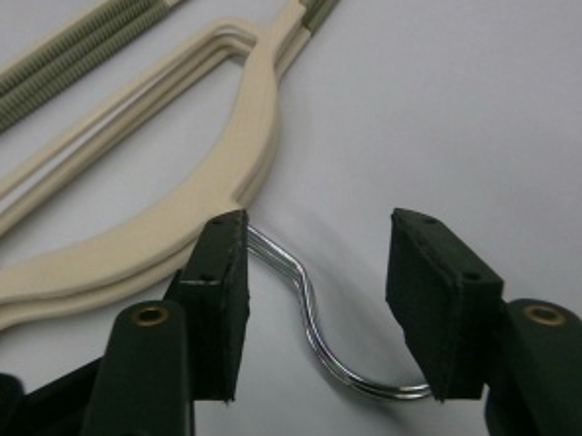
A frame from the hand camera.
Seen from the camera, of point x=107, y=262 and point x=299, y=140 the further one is point x=299, y=140.
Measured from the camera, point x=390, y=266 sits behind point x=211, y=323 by three centimetres.
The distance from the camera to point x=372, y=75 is eighteen centimetres.
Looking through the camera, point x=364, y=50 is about nineteen centimetres away.
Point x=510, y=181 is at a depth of fifteen centimetres.
